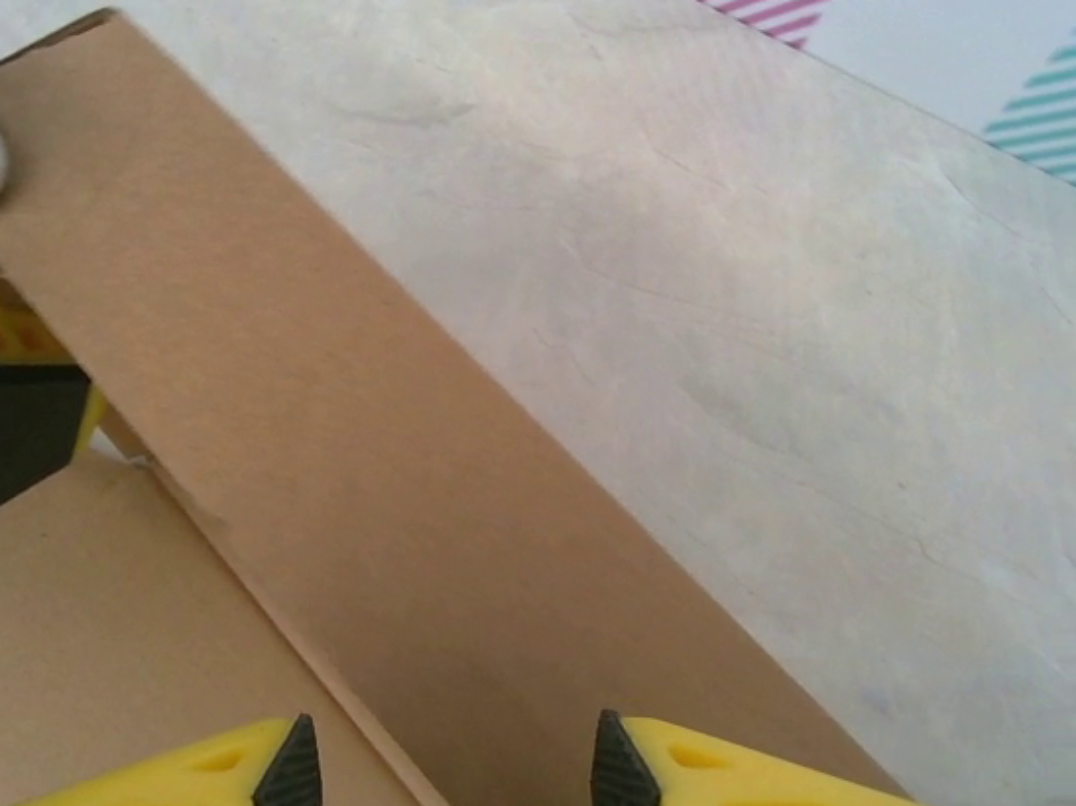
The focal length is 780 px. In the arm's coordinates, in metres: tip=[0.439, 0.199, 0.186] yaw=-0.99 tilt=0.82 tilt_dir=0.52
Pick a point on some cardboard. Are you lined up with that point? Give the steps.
Cardboard: pixel (461, 582)
Spot straight below the gripper: (445, 759)
Gap right in the image: about 0.003 m
Gap up in the image: about 0.027 m
Image right, in the arm's axes = (cos(yaw), sin(yaw)) = (cos(-0.99), sin(-0.99)) = (0.549, -0.836)
Image up, in the arm's axes = (-sin(yaw), cos(yaw)) = (0.836, 0.549)
Move = gap right * image right + gap up * image up = 0.003 * (0.549, -0.836) + 0.027 * (0.836, 0.549) = (0.024, 0.012) m
New position = tip + move = (0.439, 0.199) + (0.024, 0.012) = (0.463, 0.211) m
Distance to move = sqrt(0.024^2 + 0.012^2) = 0.027 m
Lined up (within 0.02 m)? 0.027 >= 0.02, so no
